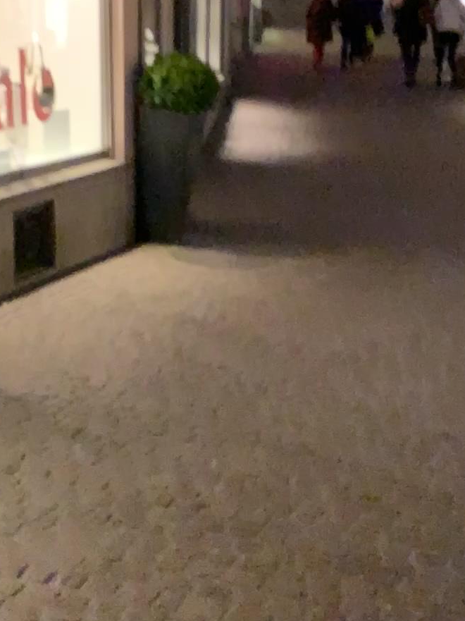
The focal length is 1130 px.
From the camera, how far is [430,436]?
471 centimetres

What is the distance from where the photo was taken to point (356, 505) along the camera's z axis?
3864mm

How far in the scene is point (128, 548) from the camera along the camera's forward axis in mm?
3329

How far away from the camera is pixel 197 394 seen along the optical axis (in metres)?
4.90

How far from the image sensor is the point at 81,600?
9.74 feet
